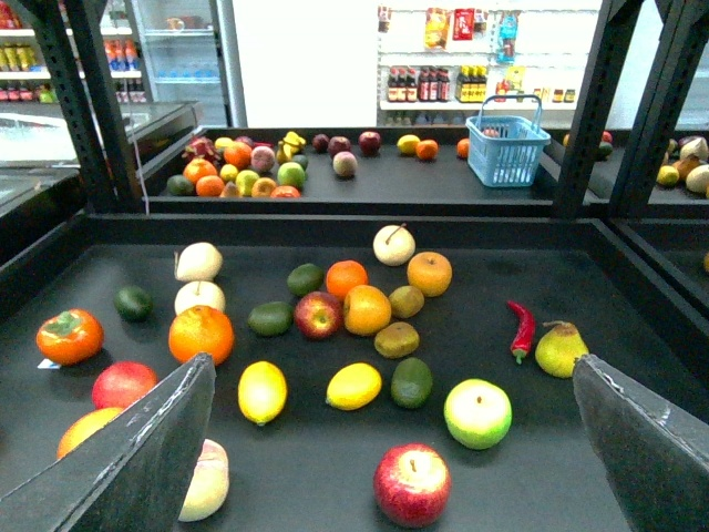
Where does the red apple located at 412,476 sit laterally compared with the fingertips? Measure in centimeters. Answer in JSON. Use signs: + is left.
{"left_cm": -5.1}
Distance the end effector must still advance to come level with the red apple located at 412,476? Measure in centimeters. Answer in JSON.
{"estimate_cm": 21.1}
